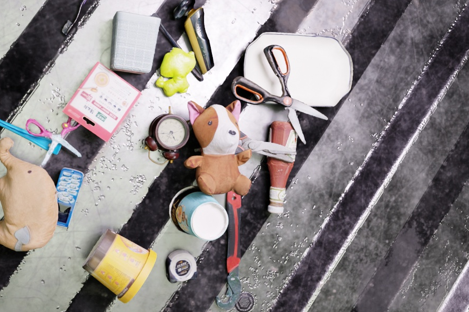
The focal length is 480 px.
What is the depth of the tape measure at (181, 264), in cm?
105.2
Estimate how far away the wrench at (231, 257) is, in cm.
108.5
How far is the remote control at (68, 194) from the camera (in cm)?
99.7
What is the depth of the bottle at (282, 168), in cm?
107.9
